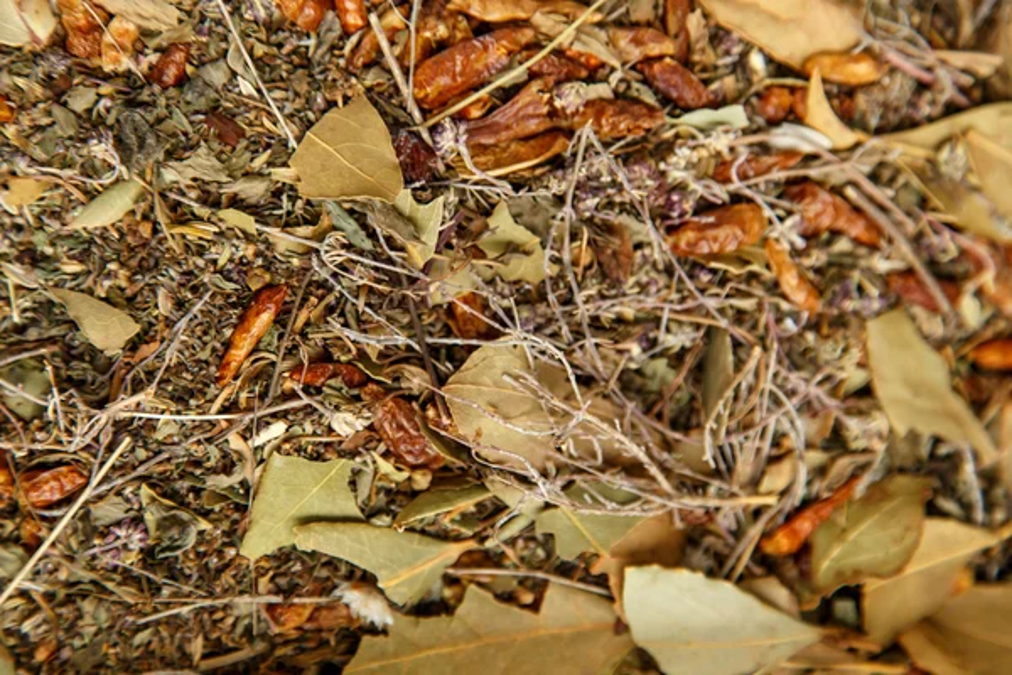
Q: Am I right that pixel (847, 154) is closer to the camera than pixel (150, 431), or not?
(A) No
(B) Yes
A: A
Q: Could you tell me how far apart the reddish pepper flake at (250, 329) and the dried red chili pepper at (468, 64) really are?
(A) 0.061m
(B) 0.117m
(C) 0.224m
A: A
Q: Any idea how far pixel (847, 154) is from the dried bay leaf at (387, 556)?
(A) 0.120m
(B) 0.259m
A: A
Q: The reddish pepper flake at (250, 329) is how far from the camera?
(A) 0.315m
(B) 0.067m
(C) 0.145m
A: C
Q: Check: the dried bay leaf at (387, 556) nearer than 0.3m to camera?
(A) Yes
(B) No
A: A
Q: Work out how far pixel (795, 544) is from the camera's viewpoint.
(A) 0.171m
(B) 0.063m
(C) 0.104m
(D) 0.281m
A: A
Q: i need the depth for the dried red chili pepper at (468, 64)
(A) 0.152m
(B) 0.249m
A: A
